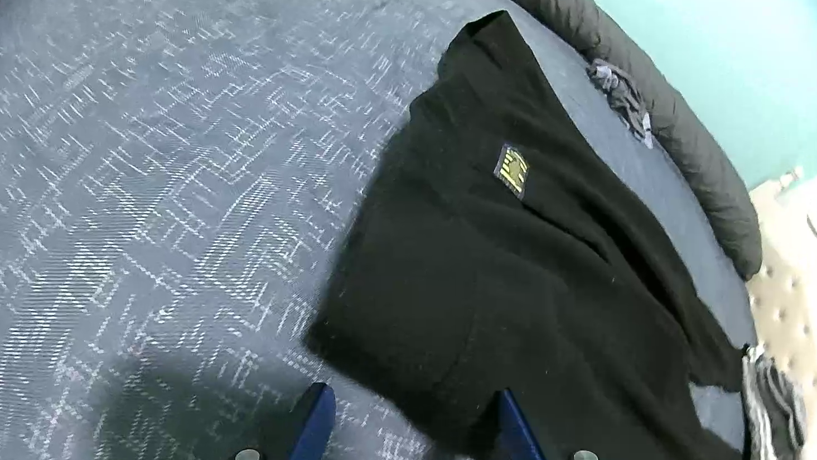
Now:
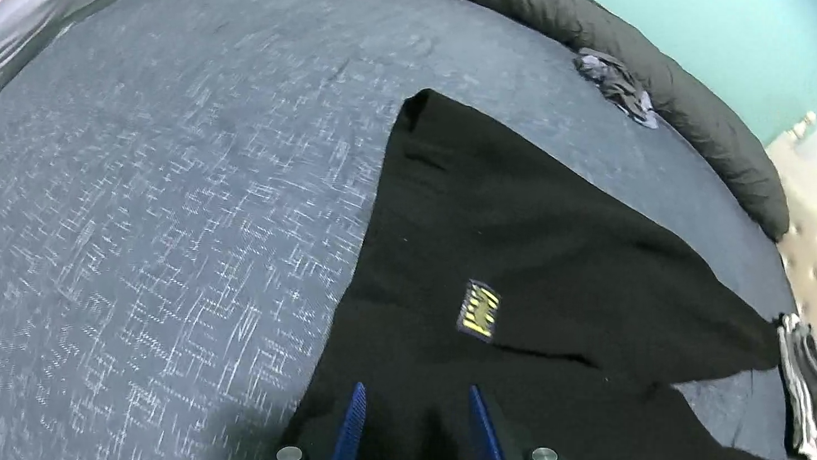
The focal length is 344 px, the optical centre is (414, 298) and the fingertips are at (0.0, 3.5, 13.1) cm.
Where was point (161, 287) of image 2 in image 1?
[154, 137]
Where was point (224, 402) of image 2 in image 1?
[206, 288]
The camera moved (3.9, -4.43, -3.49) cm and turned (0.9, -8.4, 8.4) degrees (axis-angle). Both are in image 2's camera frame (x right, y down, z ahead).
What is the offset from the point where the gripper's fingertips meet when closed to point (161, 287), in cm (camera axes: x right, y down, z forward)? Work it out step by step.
Match in image 1: (154, 137)
Lens distortion: too large to triangulate
Estimated depth ≈ 15.3 cm
Right of the camera ≈ -14.1 cm
Down from the camera ≈ -0.6 cm
Offset = (right, down, depth) - fingertips = (-14.1, -0.6, 15.3) - (0.0, 3.5, 13.1) = (-14.1, -4.1, 2.2) cm
Is that point where the fingertips would close? no
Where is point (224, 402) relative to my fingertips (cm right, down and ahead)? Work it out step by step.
Match in image 1: (206, 288)
Lens distortion: too large to triangulate
Estimated depth ≈ 14.7 cm
Right of the camera ≈ -9.5 cm
Down from the camera ≈ 5.2 cm
Offset = (right, down, depth) - fingertips = (-9.5, 5.2, 14.7) - (0.0, 3.5, 13.1) = (-9.5, 1.7, 1.6) cm
Is that point where the fingertips would close? no
